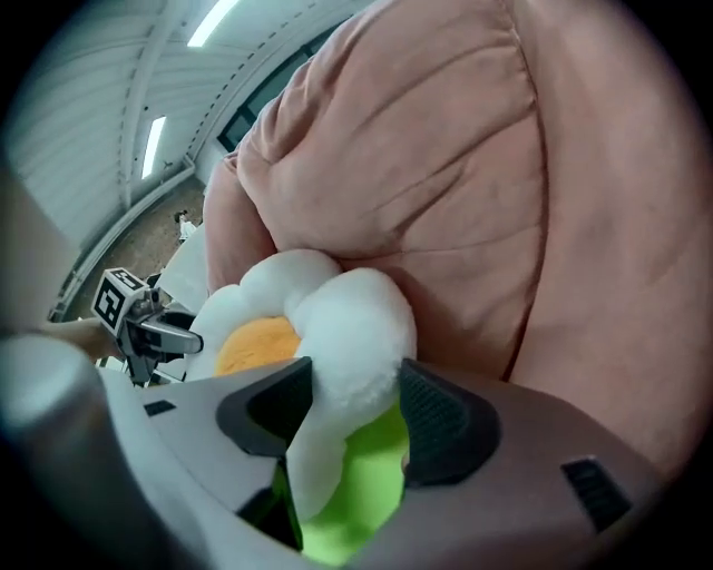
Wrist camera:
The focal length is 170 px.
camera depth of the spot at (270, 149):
0.14 m
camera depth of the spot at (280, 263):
0.18 m
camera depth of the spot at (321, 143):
0.11 m
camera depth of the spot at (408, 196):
0.10 m
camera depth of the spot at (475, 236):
0.09 m
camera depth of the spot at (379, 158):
0.10 m
